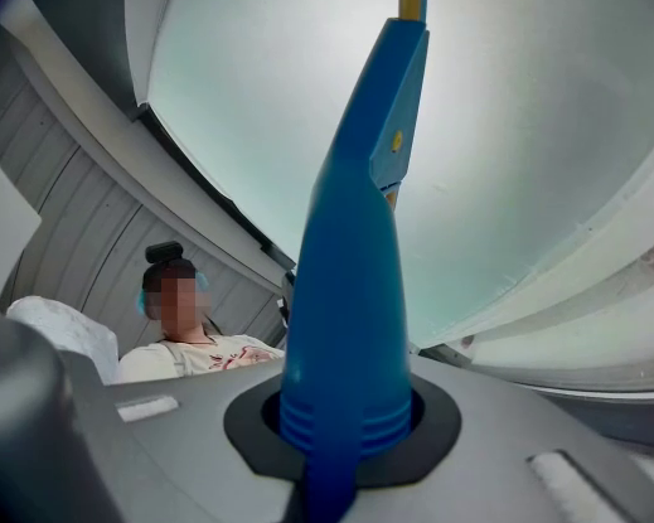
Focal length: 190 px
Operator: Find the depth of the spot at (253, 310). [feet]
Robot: 10 ft
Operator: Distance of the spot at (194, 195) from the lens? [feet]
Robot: 4 ft
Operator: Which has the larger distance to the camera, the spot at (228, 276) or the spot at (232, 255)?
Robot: the spot at (228, 276)
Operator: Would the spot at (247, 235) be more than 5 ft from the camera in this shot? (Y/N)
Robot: Y
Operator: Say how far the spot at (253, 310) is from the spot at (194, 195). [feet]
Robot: 7 ft
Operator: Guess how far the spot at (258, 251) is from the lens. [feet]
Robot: 7 ft
